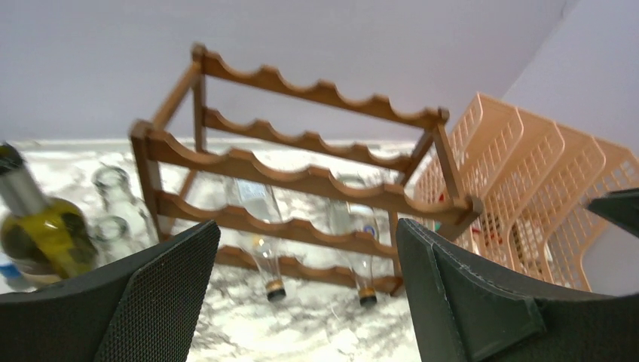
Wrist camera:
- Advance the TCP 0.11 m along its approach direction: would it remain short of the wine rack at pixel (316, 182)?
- Yes
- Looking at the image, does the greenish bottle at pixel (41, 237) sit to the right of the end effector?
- No
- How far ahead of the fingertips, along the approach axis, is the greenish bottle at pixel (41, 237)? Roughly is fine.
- Roughly 9 cm
